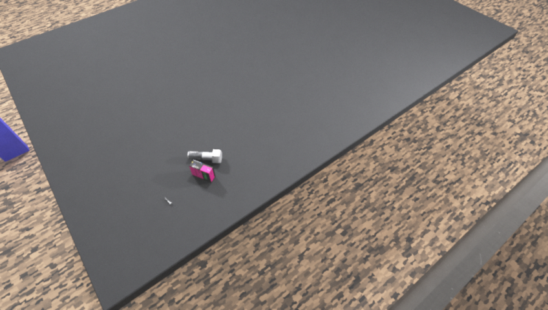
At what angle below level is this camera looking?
approx. 53°
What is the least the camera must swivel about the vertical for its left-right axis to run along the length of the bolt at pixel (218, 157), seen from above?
approx. 5°
